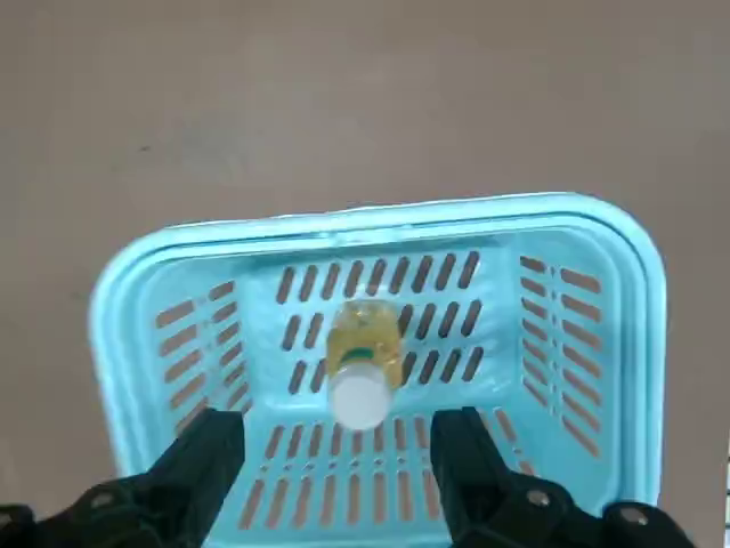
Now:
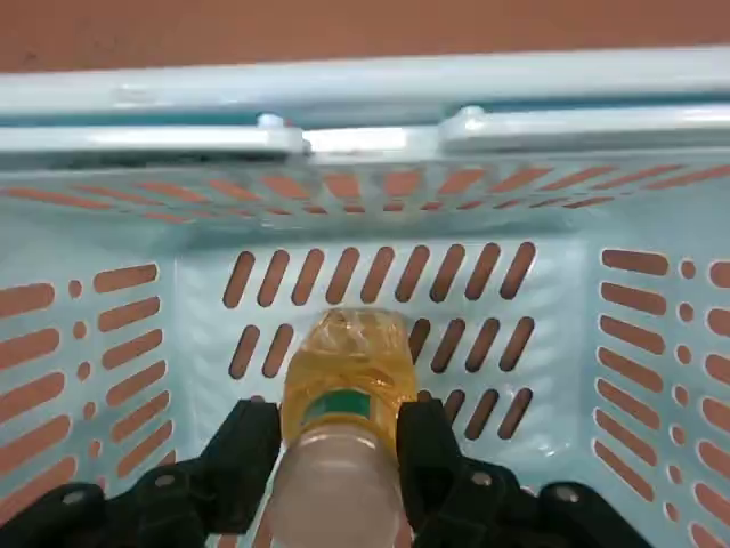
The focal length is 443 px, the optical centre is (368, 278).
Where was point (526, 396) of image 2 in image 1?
[479, 352]
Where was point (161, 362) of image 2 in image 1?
[241, 342]
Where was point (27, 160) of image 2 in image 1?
[223, 255]
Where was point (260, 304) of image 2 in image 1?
[300, 301]
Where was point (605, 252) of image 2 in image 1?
[521, 257]
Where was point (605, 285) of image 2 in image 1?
[522, 279]
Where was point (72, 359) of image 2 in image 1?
[203, 341]
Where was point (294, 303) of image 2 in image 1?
[323, 299]
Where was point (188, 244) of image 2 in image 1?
[252, 265]
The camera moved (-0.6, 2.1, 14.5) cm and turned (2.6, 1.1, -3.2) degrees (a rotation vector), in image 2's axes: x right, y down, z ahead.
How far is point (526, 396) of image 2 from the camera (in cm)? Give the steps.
Match in image 1: (479, 352)
Lens distortion: small
With the camera's turn undone = (479, 352) rotated by (-2.6, -1.1, 3.2) degrees = (466, 378)
Parallax in x = 466 - 526 = -60 px
Pixels from centre = 466 - 368 = 98 px
Depth = (focal length * move right - pixels from centre * move ahead) / parallax = (443 * (-0.6) - 98 * 14.5) / (-60) = (-265.8 - 1421) / (-60) = -1686.8 / (-60) = 28.1 cm
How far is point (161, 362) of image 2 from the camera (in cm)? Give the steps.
Match in image 1: (241, 342)
Lens distortion: small
With the camera's turn undone = (241, 342) rotated by (-2.6, -1.1, 3.2) degrees = (227, 356)
Parallax in x = 227 - 161 = 66 px
Pixels from centre = 227 - 368 = -141 px
Depth = (focal length * move right - pixels from centre * move ahead) / parallax = (443 * (-0.6) - (-141) * 14.5) / 66 = (-265.8 - (-2044.5)) / 66 = 1778.7 / 66 = 26.9 cm
